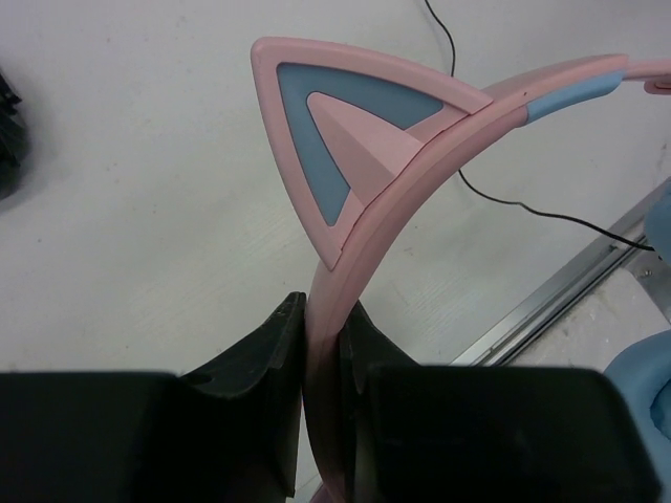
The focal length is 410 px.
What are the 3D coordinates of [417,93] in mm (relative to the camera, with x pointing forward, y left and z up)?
(88, -17, 35)

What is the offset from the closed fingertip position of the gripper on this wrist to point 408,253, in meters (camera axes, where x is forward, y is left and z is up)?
(0.266, -0.077, 0.020)

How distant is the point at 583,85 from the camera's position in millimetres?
88

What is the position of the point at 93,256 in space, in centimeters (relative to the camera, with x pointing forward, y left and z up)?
(37.0, 22.3, 0.1)

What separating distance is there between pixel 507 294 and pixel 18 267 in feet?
1.53

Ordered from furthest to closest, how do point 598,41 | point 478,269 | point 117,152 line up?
point 598,41 → point 478,269 → point 117,152

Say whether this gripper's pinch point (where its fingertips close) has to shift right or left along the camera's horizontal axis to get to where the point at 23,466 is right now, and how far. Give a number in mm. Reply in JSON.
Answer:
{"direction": "left", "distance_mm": 17}

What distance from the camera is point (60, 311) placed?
1.181 feet

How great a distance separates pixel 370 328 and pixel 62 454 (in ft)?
0.27

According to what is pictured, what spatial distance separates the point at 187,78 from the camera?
403 mm

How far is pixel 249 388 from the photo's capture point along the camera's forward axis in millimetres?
61

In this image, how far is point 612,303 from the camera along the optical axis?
0.44 metres

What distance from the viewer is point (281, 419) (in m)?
0.08

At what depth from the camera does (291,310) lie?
12.2cm

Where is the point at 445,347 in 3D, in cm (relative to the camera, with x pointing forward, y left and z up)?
(40.9, -10.7, -9.1)

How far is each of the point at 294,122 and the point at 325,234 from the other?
0.03 metres

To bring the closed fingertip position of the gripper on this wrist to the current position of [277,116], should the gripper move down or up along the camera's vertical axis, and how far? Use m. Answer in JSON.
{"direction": "up", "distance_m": 0.046}

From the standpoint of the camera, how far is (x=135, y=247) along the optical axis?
376 mm

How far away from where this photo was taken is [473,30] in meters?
0.46

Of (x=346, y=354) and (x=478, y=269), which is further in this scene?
(x=478, y=269)

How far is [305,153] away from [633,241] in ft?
1.63

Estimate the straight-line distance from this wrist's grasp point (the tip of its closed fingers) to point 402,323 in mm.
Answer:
270

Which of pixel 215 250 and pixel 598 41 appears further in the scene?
pixel 598 41

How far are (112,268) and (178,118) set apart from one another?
6.14 inches

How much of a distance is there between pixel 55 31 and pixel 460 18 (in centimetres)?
42.0

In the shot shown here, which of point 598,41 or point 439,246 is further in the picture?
point 598,41

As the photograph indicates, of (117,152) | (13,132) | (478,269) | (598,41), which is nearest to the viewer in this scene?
(13,132)
